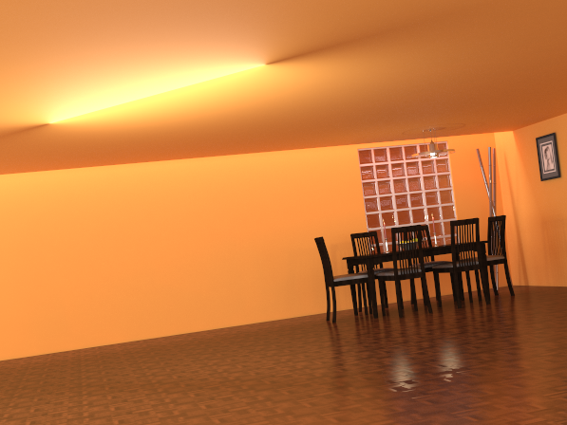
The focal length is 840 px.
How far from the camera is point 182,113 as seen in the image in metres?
5.73

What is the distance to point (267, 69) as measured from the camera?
465 cm

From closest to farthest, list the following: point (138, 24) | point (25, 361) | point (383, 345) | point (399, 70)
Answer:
point (138, 24), point (399, 70), point (383, 345), point (25, 361)

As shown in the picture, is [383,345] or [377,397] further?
[383,345]

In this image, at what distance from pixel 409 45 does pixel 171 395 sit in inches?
90.6

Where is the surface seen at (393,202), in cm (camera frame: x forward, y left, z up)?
(921, -121, 11)

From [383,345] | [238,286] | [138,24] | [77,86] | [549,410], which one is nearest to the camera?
[549,410]

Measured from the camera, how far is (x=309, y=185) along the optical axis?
8991 millimetres

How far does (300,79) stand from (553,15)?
1531mm

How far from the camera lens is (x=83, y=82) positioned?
14.7 feet

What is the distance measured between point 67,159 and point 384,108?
2.79 meters

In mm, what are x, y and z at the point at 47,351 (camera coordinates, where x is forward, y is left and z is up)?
(8259, 2275, -1345)

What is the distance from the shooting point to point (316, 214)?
8.98 meters

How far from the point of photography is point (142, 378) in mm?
5563

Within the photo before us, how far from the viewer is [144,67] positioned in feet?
14.1

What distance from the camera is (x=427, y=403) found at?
11.6 ft

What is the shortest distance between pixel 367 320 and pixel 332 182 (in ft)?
6.57

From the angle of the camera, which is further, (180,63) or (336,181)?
(336,181)

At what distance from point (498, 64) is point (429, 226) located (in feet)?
13.8

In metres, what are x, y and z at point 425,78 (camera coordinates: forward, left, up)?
(5.42, -0.92, 0.87)

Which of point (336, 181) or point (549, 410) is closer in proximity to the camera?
point (549, 410)

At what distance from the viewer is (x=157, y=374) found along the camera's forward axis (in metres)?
5.66

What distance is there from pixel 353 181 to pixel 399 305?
2.08m
